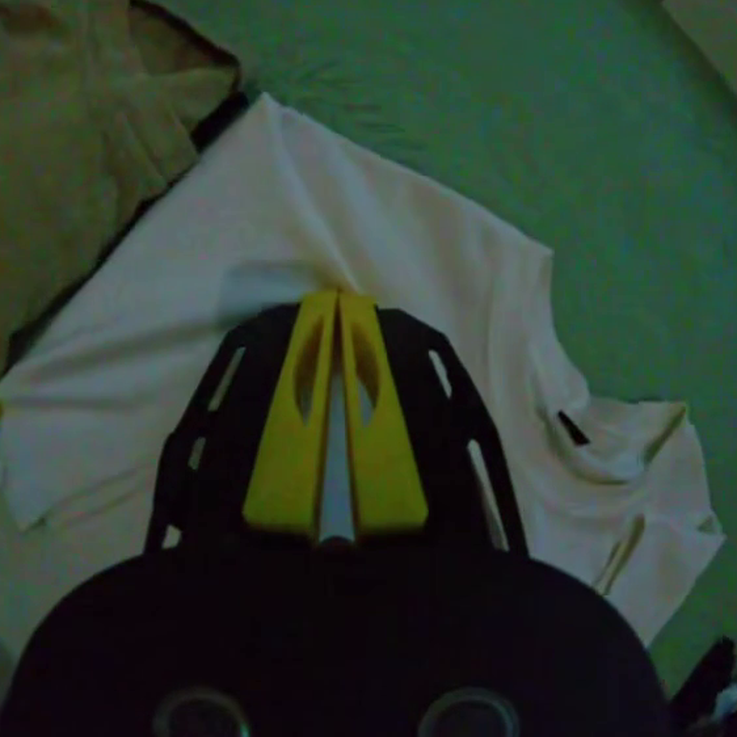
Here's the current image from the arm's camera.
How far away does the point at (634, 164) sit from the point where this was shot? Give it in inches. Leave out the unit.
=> 13.8
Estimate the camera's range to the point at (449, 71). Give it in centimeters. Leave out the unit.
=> 28.3
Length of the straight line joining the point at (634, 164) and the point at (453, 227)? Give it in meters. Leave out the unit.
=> 0.319
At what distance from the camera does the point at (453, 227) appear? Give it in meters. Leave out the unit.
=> 0.262
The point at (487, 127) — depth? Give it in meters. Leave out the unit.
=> 0.286
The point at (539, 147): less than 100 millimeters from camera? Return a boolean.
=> False
